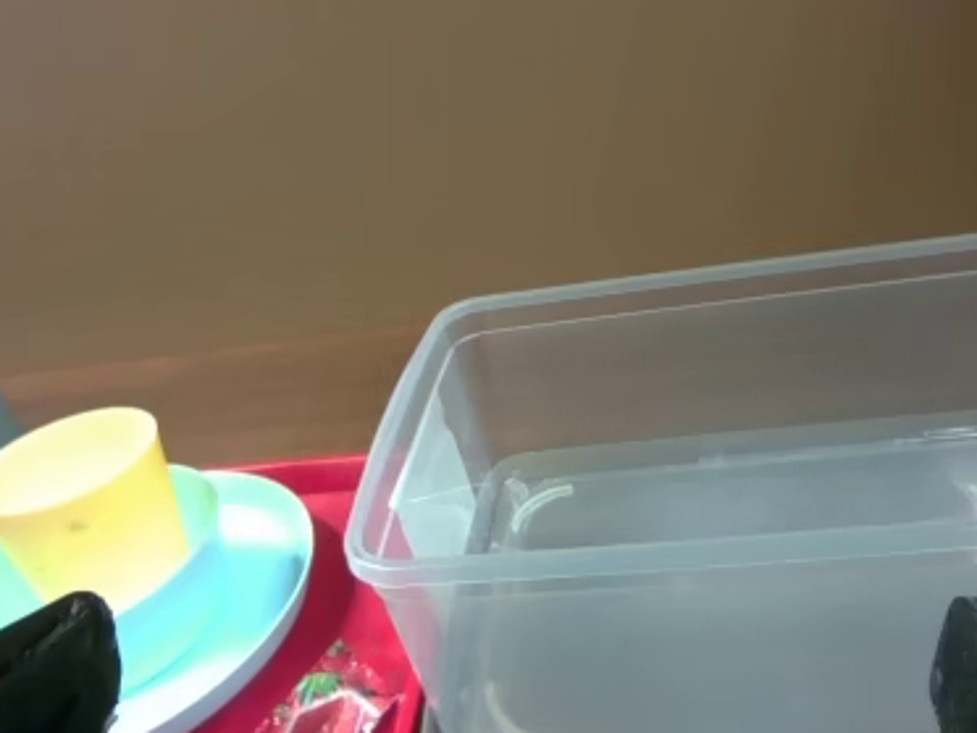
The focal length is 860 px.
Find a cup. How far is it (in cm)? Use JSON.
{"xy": [69, 492], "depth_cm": 33.3}
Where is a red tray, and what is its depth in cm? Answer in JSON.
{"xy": [342, 613], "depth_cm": 37.1}
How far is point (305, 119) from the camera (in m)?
0.598
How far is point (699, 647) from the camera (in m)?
0.254
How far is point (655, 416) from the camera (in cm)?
42.6
